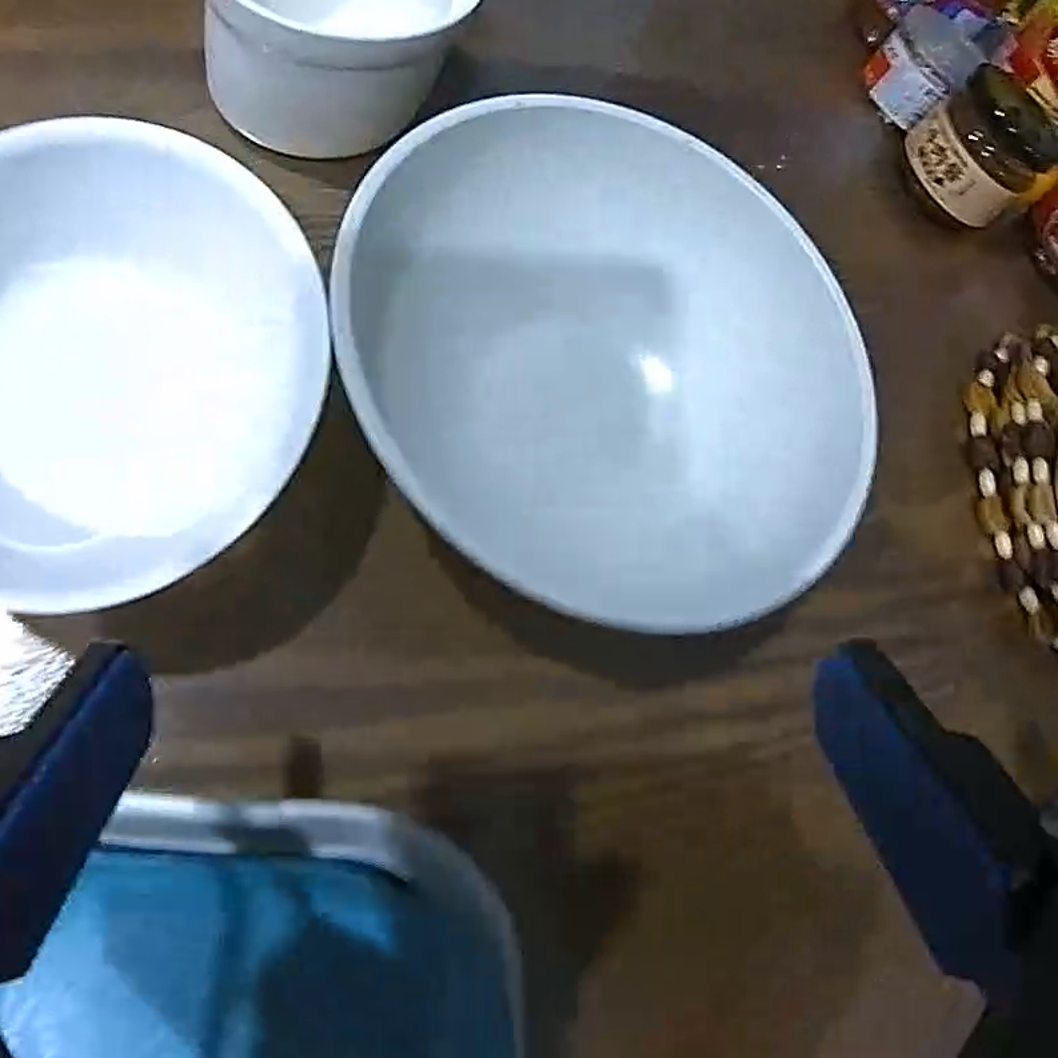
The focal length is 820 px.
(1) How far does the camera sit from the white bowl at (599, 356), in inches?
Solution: about 10 in
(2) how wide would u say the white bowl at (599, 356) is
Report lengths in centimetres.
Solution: about 14 cm
